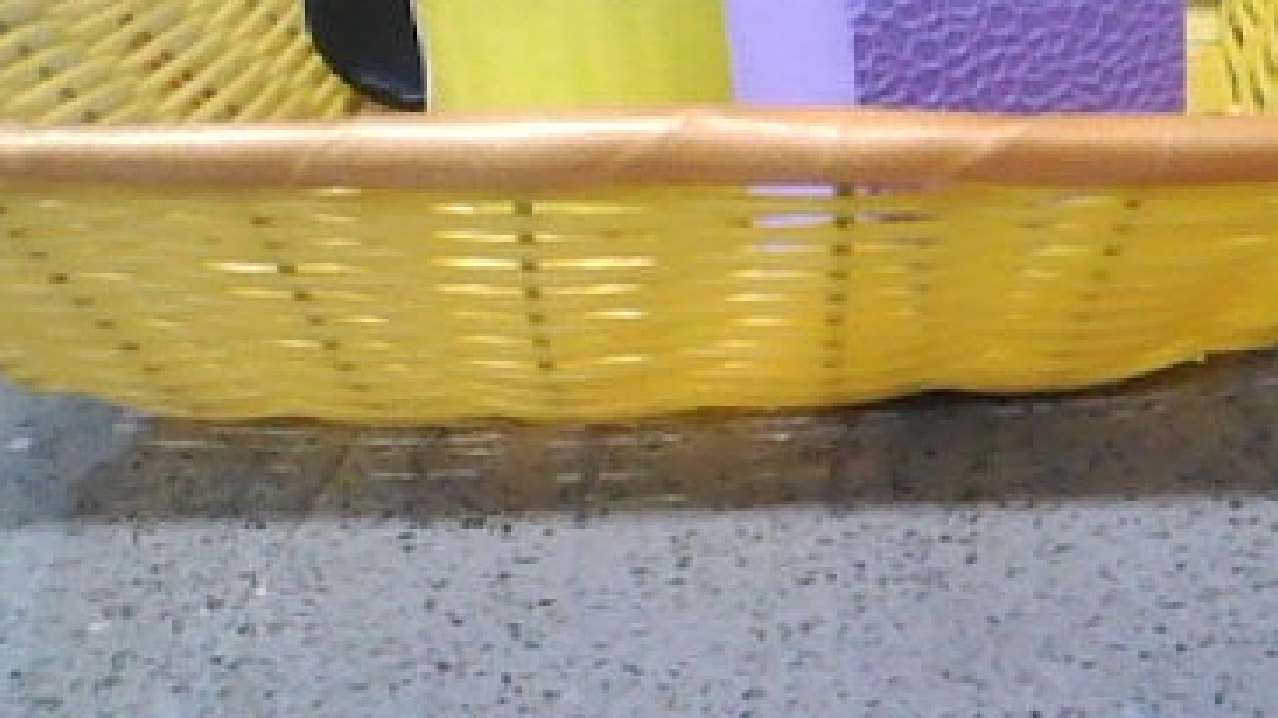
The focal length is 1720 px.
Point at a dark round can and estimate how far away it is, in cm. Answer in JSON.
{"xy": [369, 12], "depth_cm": 41.1}
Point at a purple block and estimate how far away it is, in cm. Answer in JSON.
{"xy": [954, 12], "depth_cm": 26.4}
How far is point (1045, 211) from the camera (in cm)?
25.0
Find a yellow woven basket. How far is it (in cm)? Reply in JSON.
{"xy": [660, 274], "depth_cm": 26.3}
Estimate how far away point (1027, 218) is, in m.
0.251
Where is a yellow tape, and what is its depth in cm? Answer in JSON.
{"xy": [589, 8], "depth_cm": 32.2}
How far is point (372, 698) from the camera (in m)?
0.242
